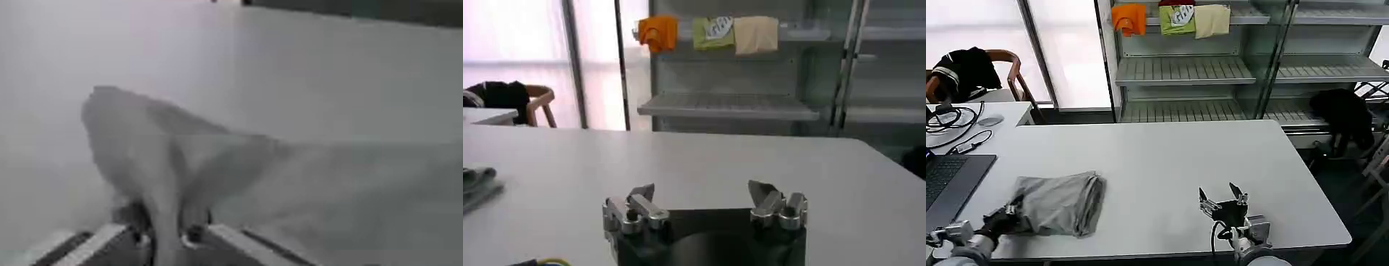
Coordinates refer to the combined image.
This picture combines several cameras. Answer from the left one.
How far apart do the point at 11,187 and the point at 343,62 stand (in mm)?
312

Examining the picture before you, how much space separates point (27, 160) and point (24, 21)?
219 mm

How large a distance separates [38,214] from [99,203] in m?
0.030

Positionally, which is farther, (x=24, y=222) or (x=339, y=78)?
(x=339, y=78)

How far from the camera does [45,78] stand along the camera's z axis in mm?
388

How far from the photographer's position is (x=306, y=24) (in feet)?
1.929

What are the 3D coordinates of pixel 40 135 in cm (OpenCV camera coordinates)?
(-10.7, 0.2, 32.2)

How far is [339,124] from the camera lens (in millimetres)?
401

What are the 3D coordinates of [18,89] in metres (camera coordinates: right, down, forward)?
(-0.137, -0.028, 0.366)

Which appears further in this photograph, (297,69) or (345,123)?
(297,69)

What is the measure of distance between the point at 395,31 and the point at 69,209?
42.9 cm

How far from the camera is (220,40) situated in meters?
0.508

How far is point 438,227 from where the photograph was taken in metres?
0.304

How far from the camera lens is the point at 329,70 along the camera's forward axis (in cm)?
48.3

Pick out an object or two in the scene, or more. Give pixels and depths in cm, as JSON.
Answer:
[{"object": "grey T-shirt", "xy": [445, 227], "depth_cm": 30.5}]

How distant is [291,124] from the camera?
38.9 centimetres

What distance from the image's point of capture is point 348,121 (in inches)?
16.08
